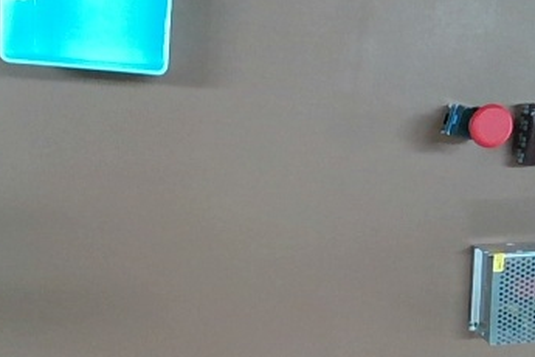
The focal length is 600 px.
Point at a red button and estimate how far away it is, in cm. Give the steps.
Position in the image: (490, 126)
Opposite edges: (469, 125), (512, 125)
Apparent size = 512 - 469 = 43 px
True size ≈ 4.1 cm
Depth = focal length * true size / apparent size = 600 * 4.1 / 43 = 57.2 cm
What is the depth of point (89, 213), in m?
0.618
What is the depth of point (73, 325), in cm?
64.5
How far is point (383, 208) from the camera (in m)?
0.627
